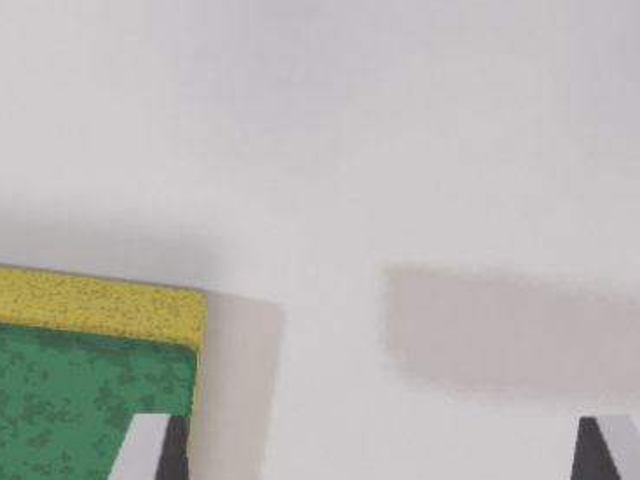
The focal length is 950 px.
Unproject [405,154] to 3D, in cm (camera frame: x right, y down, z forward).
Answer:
(1.8, -1.8, 20.1)

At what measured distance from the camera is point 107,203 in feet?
0.670

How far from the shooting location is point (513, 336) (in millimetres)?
222

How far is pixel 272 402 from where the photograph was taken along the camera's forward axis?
22.9 centimetres

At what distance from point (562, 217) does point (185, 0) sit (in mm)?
93

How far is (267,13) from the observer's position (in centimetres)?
18.6

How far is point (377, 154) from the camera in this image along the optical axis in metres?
0.200

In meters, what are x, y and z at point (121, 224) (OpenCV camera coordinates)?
(-0.043, -0.003, 0.207)

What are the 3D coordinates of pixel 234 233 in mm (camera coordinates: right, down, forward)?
(-19, -2, 208)

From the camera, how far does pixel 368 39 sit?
0.189 m

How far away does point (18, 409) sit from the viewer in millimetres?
194

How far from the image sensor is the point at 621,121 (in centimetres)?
19.8

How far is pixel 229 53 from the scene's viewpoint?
0.190 metres
